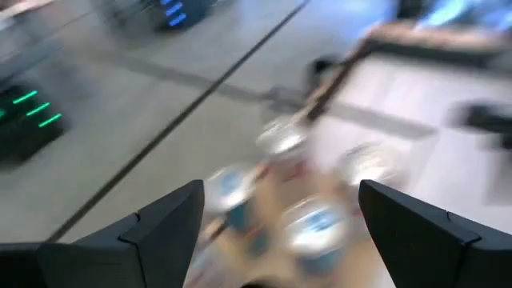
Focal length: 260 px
Laterally, the silver Coke can @ x=283, y=137 lies away from the gripper tips by 1.8 cm to the right.
To be level with the silver Coke can @ x=283, y=137, the gripper must still advance 18.9 cm.
